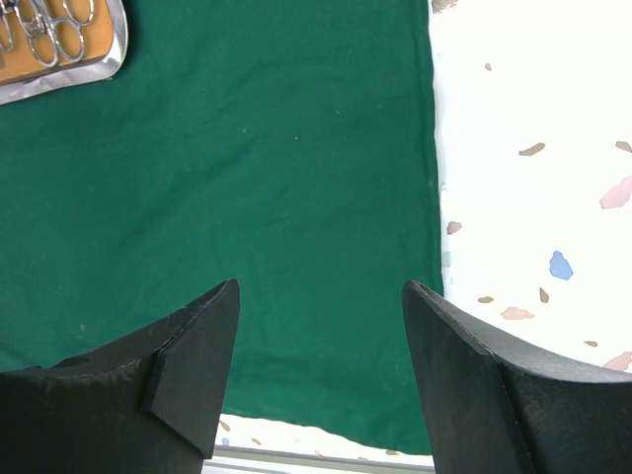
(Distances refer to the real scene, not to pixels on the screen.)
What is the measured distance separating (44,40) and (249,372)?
1.041ft

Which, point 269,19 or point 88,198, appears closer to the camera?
point 269,19

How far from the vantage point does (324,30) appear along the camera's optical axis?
0.232 metres

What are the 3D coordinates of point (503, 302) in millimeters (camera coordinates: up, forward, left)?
(-41, 269, -125)

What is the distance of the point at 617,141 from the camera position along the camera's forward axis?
21.1cm

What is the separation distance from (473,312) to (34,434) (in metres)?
0.272

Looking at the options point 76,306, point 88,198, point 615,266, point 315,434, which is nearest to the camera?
point 615,266

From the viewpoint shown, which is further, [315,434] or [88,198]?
[315,434]

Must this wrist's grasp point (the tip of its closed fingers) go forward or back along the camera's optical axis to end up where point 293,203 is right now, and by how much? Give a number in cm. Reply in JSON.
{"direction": "forward", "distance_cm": 13.6}

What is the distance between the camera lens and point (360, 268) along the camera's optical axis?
0.290 metres

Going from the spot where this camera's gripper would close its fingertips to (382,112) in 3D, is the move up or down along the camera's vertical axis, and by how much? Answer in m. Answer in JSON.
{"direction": "up", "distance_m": 0.099}

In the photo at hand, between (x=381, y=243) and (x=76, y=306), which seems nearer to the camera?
(x=381, y=243)

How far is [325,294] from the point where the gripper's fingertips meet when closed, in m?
0.160

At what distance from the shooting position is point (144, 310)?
1.254 feet

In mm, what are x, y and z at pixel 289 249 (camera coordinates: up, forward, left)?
(-5, 302, 26)

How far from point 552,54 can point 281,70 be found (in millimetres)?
156

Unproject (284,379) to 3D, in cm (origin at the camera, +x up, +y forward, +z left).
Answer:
(-12.5, 35.4, 3.6)

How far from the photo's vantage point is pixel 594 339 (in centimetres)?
25.8

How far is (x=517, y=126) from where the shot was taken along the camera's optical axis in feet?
0.732

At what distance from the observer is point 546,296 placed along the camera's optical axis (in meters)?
0.257

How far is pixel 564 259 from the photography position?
244mm

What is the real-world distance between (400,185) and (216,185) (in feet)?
0.460

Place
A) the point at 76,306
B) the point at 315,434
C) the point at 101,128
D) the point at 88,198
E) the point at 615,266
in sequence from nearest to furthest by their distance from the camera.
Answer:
the point at 615,266
the point at 101,128
the point at 88,198
the point at 315,434
the point at 76,306

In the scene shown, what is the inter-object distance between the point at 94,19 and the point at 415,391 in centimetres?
36.9

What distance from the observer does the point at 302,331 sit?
0.329 metres

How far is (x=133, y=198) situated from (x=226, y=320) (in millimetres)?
248

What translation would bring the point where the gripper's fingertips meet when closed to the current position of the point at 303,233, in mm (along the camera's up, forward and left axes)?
(25, 143, 14)
